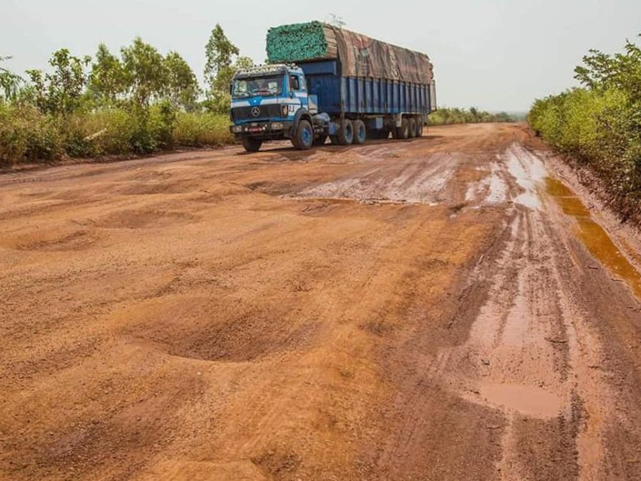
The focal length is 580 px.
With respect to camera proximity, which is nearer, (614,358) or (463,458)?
(463,458)

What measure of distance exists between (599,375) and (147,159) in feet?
49.1

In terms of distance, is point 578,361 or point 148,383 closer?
point 148,383

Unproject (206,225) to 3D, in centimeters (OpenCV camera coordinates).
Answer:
(-136, -17, 691)

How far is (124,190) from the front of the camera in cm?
946

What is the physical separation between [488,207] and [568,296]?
3.90 metres

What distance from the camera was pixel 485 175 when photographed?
40.9 ft

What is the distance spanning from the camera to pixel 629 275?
6074 millimetres

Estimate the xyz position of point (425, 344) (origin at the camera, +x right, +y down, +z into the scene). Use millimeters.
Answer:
(716, 711, 4006)

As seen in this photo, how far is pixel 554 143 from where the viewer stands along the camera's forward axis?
1900 cm

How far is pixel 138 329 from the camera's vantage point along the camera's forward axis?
381 cm

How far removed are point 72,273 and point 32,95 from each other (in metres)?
14.0

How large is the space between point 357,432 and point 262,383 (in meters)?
0.64

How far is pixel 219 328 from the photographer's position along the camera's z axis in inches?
156

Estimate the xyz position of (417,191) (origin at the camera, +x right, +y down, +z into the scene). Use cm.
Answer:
(170, -86, 1022)

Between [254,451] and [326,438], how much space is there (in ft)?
1.17

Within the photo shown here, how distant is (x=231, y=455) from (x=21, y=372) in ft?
4.56

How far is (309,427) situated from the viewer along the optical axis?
9.25 ft

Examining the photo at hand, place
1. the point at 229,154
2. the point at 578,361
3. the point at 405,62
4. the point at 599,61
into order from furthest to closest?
the point at 405,62 > the point at 229,154 > the point at 599,61 > the point at 578,361

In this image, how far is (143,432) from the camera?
107 inches

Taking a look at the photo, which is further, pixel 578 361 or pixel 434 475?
pixel 578 361

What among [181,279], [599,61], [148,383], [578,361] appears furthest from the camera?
[599,61]

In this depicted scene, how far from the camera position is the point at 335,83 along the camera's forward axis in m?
20.9
